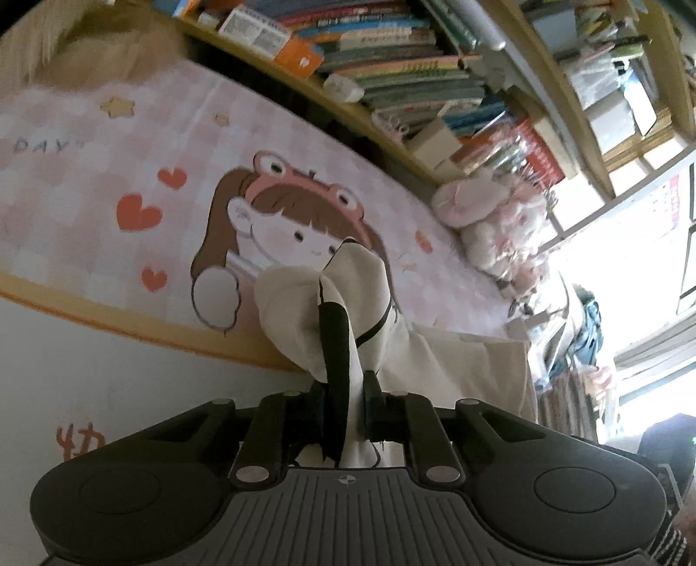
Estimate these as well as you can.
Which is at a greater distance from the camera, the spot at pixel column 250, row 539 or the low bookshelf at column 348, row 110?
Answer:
the low bookshelf at column 348, row 110
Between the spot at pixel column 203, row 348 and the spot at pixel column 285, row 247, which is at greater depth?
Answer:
the spot at pixel column 285, row 247
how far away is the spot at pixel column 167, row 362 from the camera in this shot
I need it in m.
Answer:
0.152 m
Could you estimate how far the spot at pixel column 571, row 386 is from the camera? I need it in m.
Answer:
0.488 m
